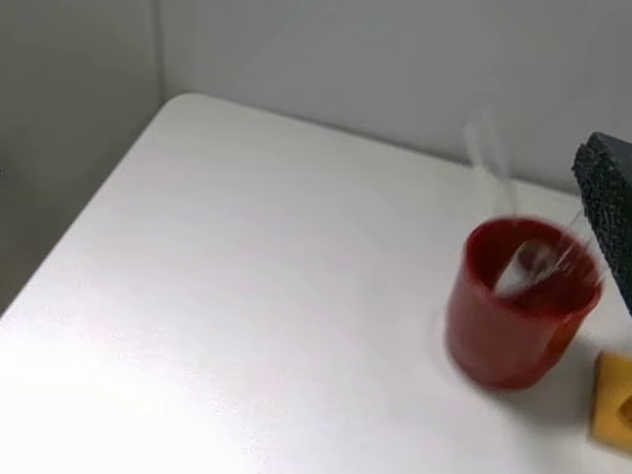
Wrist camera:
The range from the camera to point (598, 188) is 12.7 cm.
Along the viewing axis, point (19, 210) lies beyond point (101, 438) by 49.0 cm.
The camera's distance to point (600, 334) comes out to 56.0 cm.
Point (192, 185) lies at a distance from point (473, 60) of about 24.9 cm.
